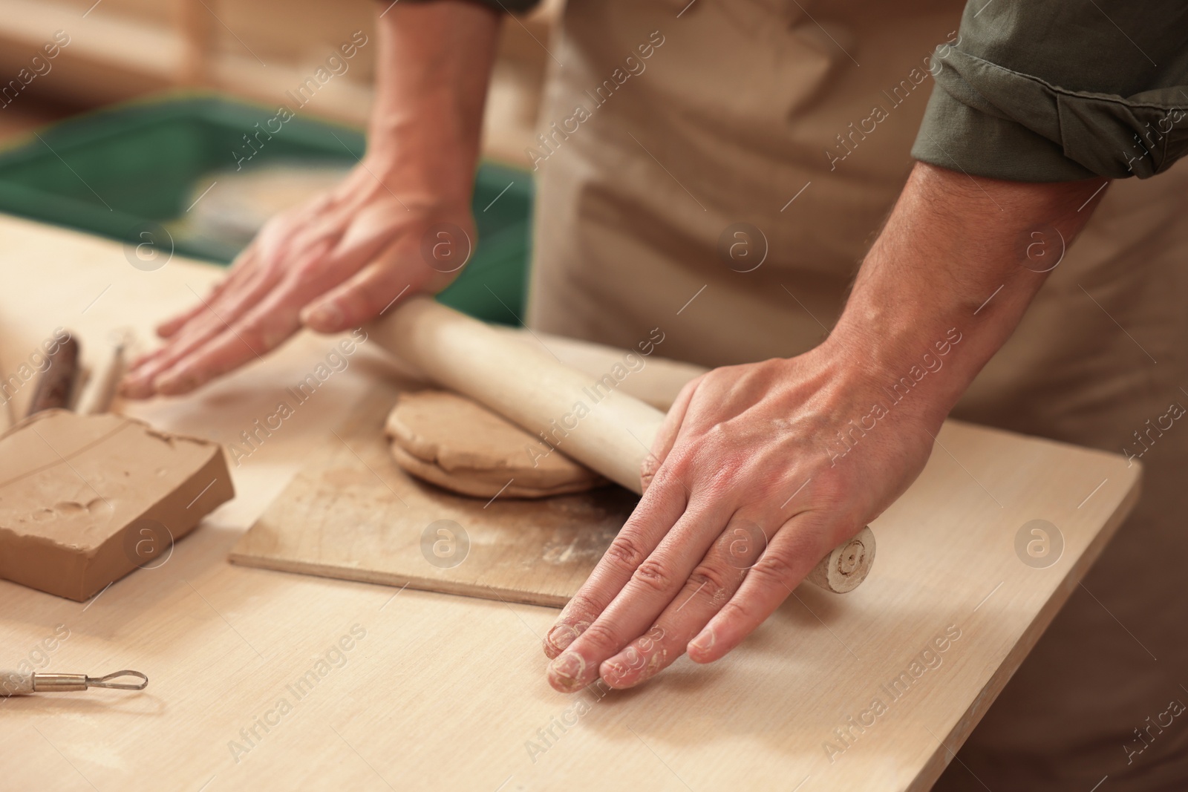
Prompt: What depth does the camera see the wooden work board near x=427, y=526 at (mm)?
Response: The depth is 894 mm.

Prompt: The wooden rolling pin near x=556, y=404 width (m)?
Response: Around 0.045 m across.

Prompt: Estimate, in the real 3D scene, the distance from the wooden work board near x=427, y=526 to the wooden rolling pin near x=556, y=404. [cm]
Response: Close to 11.1 cm.

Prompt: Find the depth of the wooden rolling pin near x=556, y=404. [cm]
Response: 93.7 cm.

